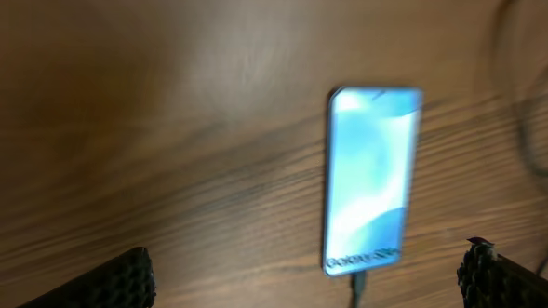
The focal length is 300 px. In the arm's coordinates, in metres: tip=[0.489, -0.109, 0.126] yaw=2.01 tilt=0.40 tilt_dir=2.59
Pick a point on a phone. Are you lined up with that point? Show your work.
Phone: at (373, 113)
Going straight down, the gripper lands at: (237, 162)
Offset right in the image ≈ 0.102 m
Offset up in the image ≈ 0.033 m
Image right, in the arm's axes = (cos(yaw), sin(yaw)) = (cos(2.01), sin(2.01)) = (-0.425, 0.905)
Image up, in the arm's axes = (-sin(yaw), cos(yaw)) = (-0.905, -0.425)
Move = offset right · image right + offset up · image up = 0.102 · (-0.425, 0.905) + 0.033 · (-0.905, -0.425) = (-0.073, 0.078) m
Target = tip + move = (0.489, -0.109) + (-0.073, 0.078) = (0.416, -0.031) m
Distance to move = √((-0.073)² + 0.078²) = 0.107 m
Lined up (within 0.02 m)? 0.107 ≥ 0.02, so no
